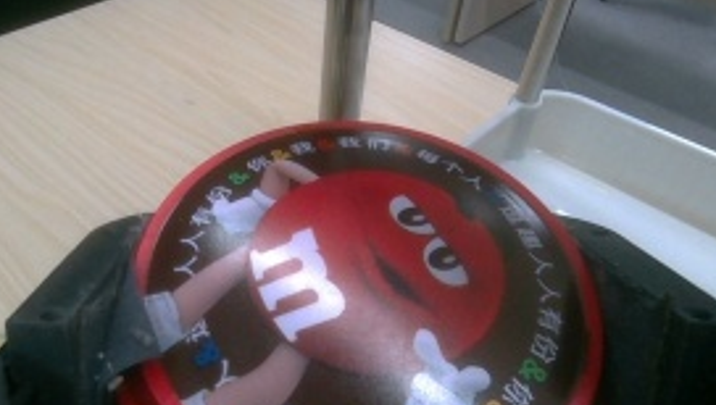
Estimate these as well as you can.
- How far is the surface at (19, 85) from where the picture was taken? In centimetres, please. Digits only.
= 40.6
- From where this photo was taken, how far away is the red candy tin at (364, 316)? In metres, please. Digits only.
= 0.076
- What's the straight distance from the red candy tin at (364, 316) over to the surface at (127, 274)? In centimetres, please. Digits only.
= 3.3
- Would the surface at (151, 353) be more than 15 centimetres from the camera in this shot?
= no
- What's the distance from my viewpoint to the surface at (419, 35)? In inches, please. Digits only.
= 72.6
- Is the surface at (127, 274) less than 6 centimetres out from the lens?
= no
